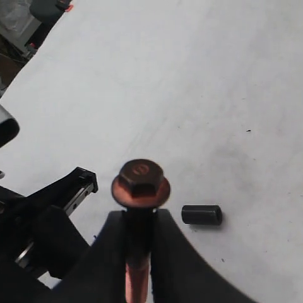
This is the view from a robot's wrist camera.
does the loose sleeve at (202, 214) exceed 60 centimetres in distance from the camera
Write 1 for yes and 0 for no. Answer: 0
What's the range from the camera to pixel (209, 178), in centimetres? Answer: About 31.4 centimetres
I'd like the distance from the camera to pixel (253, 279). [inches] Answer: About 10.2 inches
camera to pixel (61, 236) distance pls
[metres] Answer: About 0.167 metres
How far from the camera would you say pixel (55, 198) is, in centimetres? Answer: About 19.1 centimetres
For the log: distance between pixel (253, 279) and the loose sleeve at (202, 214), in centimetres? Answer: About 6.4 centimetres
